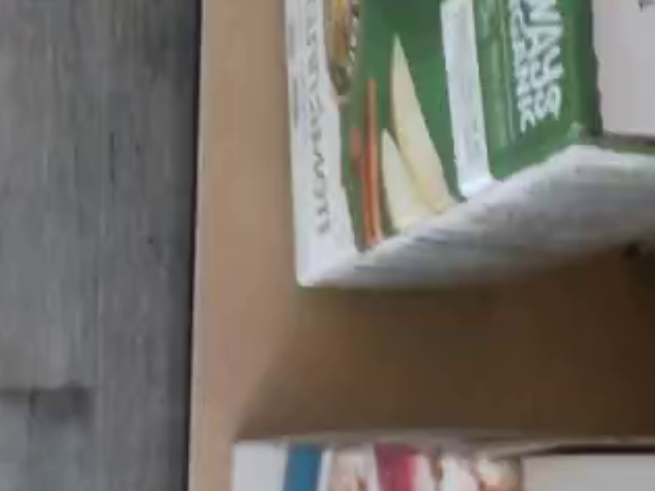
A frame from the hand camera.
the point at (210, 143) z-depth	383 mm.
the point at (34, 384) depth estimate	437 mm.
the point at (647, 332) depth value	398 mm.
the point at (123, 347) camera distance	445 mm.
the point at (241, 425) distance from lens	370 mm.
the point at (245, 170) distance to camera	383 mm.
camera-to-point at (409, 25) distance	255 mm.
